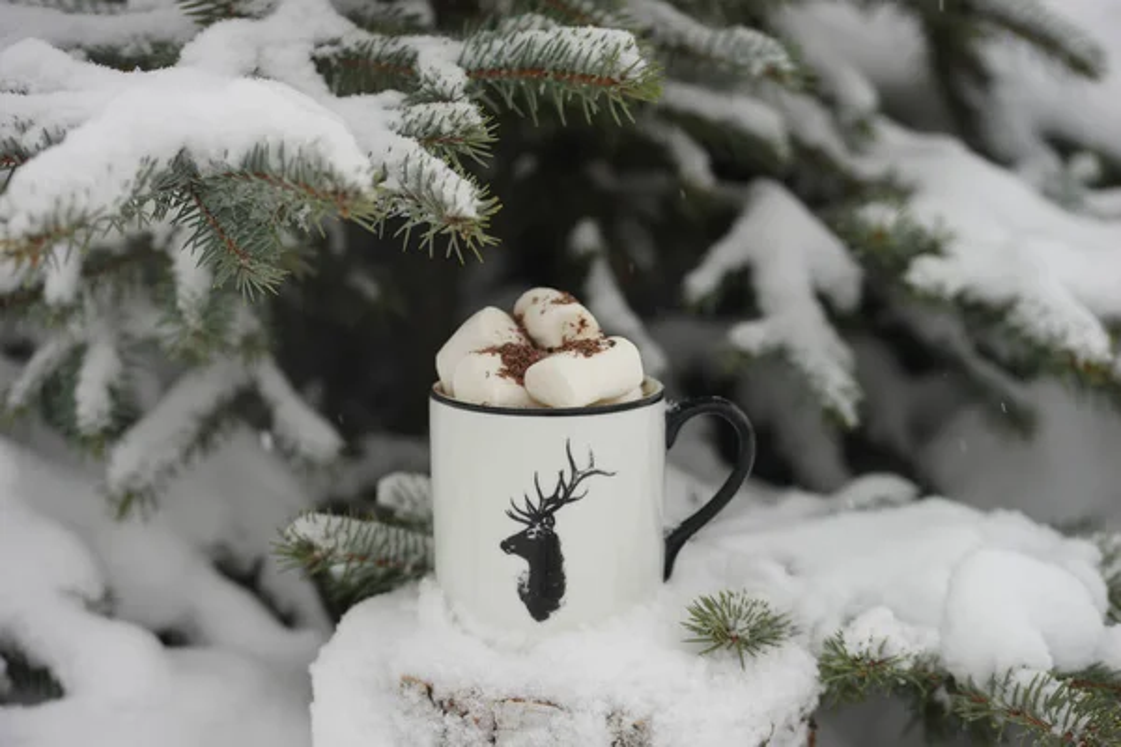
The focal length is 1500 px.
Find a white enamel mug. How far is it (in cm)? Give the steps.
Location: (561, 507)
Edge pixels: (438, 548), (752, 443)
Apparent size = sqrt((752 - 438)^2 + (548 - 443)^2) = 331 px
Actual size: about 12.1 cm
Depth = focal length * actual size / apparent size = 1500 * 12.1 / 331 = 54.8 cm
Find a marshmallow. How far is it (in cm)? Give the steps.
Location: (585, 376)
Edge pixels: (525, 389), (641, 363)
Apparent size = sqrt((641 - 525)^2 + (389 - 363)^2) = 119 px
Actual size: about 4.2 cm
Depth = focal length * actual size / apparent size = 1500 * 4.2 / 119 = 52.9 cm
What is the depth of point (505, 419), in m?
0.532
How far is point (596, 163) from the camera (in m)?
0.774
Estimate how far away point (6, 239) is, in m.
0.425
